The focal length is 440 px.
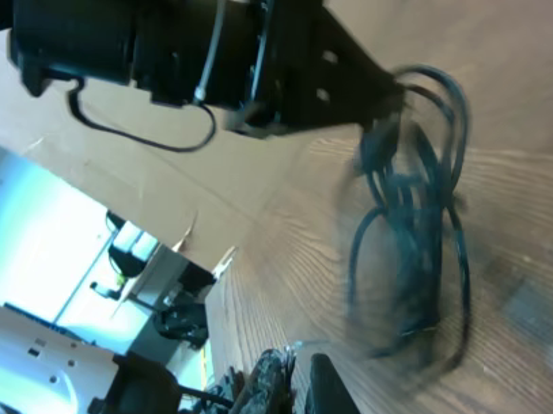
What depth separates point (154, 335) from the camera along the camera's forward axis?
3.406 metres

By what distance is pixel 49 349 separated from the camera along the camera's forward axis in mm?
373

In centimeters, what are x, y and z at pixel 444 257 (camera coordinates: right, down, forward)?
(14.4, 4.3, 36.6)

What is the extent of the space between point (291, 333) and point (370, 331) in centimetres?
15.1

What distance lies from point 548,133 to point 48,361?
0.447 m

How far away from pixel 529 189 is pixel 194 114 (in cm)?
69.9

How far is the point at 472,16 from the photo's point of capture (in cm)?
60.8

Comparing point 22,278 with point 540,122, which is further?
point 22,278

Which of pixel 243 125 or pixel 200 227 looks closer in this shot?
pixel 243 125

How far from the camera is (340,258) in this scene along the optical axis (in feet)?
1.729

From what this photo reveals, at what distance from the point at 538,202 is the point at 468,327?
105mm

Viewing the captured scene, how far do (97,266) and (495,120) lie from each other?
326.5 centimetres

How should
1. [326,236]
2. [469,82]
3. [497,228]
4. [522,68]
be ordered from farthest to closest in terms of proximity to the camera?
[326,236], [469,82], [522,68], [497,228]

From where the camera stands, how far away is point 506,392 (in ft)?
0.819

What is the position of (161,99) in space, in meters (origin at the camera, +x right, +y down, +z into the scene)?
(-0.059, -0.055, 0.231)

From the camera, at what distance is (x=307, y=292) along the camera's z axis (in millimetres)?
549

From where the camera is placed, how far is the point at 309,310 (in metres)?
0.517

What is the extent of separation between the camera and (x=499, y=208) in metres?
0.343

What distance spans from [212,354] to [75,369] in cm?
36.3

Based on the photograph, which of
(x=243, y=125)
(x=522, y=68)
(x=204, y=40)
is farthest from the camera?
(x=522, y=68)

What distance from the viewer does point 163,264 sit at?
3326 millimetres

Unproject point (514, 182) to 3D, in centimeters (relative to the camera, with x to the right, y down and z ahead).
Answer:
(19.3, -2.0, 34.4)

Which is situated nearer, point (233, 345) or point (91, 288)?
point (233, 345)
